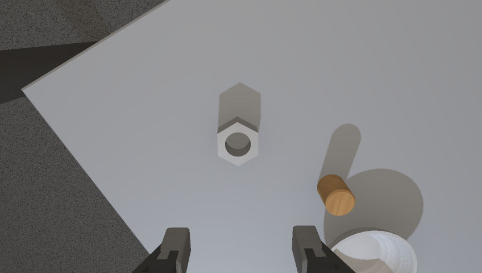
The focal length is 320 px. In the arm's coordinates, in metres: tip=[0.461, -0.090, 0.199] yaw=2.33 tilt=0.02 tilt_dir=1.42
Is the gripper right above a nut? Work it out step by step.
Nut: at (240, 153)
Spot straight below the gripper: (237, 141)
Offset right in the picture ≈ 0.002 m
Offset up in the picture ≈ -0.006 m
Picture right, in the arm's axes = (cos(yaw), sin(yaw)) = (cos(2.33), sin(2.33)) = (-0.688, 0.725)
Picture up, in the arm's axes = (-sin(yaw), cos(yaw)) = (-0.725, -0.688)
Move = offset right · picture right + offset up · picture up = 0.002 · (-0.688, 0.725) + (-0.006) · (-0.725, -0.688) = (0.003, 0.006) m
Target = tip + move = (0.461, -0.090) + (0.003, 0.006) = (0.464, -0.084) m
Length of the move = √(0.003² + 0.006²) = 0.007 m
Lined up (within 0.02 m)? 0.007 < 0.02, so yes
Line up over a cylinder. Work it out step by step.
Cylinder: at (336, 195)
Spot straight below the gripper: (237, 141)
Offset right in the picture ≈ 0.077 m
Offset up in the picture ≈ -0.036 m
Picture right, in the arm's axes = (cos(yaw), sin(yaw)) = (cos(2.33), sin(2.33)) = (-0.688, 0.725)
Picture up, in the arm's axes = (-sin(yaw), cos(yaw)) = (-0.725, -0.688)
Move = offset right · picture right + offset up · picture up = 0.077 · (-0.688, 0.725) + (-0.036) · (-0.725, -0.688) = (-0.027, 0.081) m
Target = tip + move = (0.461, -0.090) + (-0.027, 0.081) = (0.434, -0.009) m
Length of the move = √((-0.027)² + 0.081²) = 0.085 m
Lined up before moving (within 0.02 m)? 0.085 ≥ 0.02, so no
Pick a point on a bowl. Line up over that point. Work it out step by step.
Bowl: at (374, 251)
Spot straight below the gripper: (237, 141)
Offset right in the picture ≈ 0.128 m
Offset up in the picture ≈ -0.112 m
Picture right, in the arm's axes = (cos(yaw), sin(yaw)) = (cos(2.33), sin(2.33)) = (-0.688, 0.725)
Picture up, in the arm's axes = (-sin(yaw), cos(yaw)) = (-0.725, -0.688)
Move = offset right · picture right + offset up · picture up = 0.128 · (-0.688, 0.725) + (-0.112) · (-0.725, -0.688) = (-0.007, 0.170) m
Target = tip + move = (0.461, -0.090) + (-0.007, 0.170) = (0.454, 0.080) m
Length of the move = √((-0.007)² + 0.170²) = 0.170 m
Lined up before moving (within 0.02 m)? 0.170 ≥ 0.02, so no
